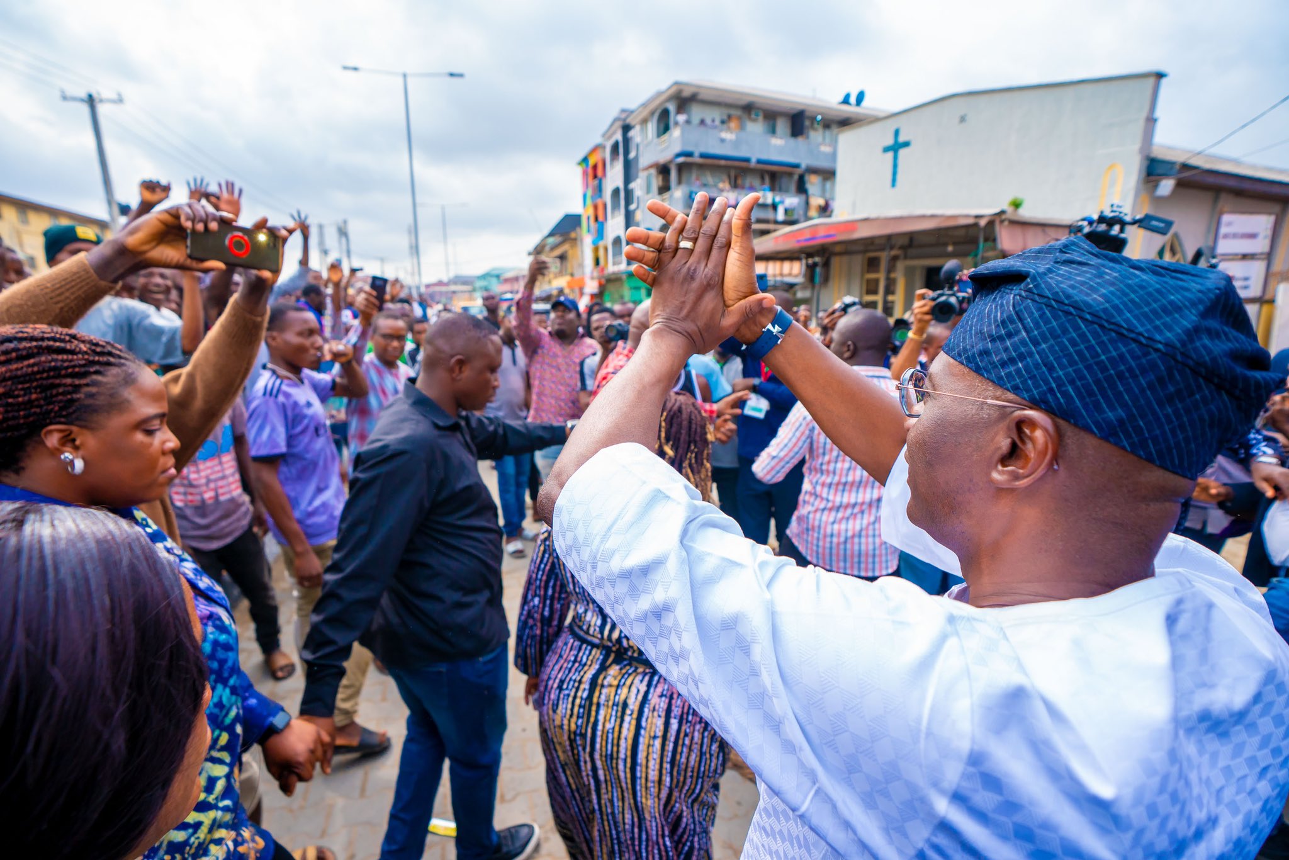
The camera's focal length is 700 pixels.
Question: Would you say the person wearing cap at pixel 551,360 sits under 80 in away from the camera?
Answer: no

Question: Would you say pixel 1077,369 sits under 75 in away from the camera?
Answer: yes

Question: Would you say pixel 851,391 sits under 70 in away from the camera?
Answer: yes

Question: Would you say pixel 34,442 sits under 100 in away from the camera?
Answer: yes

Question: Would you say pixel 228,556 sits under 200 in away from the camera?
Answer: yes

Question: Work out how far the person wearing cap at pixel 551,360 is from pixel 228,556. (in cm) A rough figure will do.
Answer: 198

